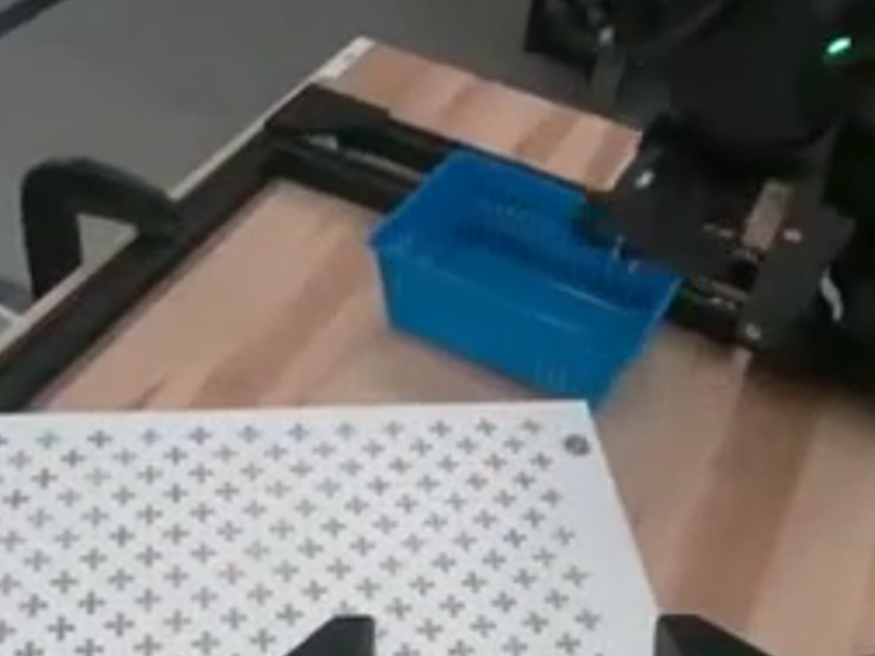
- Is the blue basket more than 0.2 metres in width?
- No
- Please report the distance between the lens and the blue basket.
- 0.665 metres
